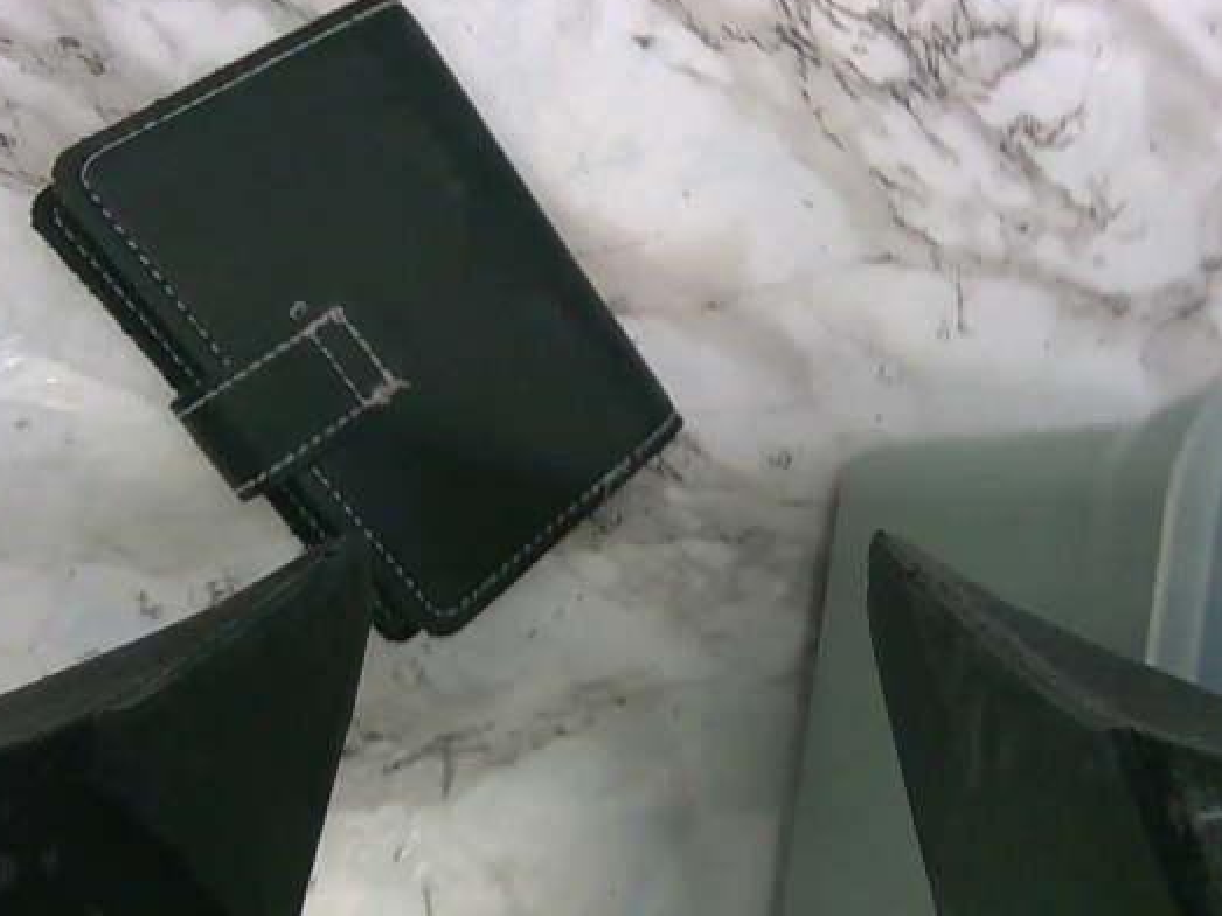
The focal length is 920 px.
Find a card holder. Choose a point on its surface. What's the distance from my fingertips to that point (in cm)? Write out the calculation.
Where the fingertips would meet: at (616, 559), depth ≈ 14.9 cm
Card holder: at (393, 361), depth ≈ 16.7 cm
Ahead = object depth − fingertip depth = 16.7 − 14.9 = 1.8 cm
Right of the fingertips ≈ -4.1 cm
Down from the fingertips ≈ -3.4 cm
Distance = √(ahead² + right² + down²) = √(1.8² + (-4.1)² + (-3.4)²) = 5.6 cm
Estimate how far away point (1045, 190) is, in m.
0.266
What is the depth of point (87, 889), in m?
0.075
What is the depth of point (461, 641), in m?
0.201
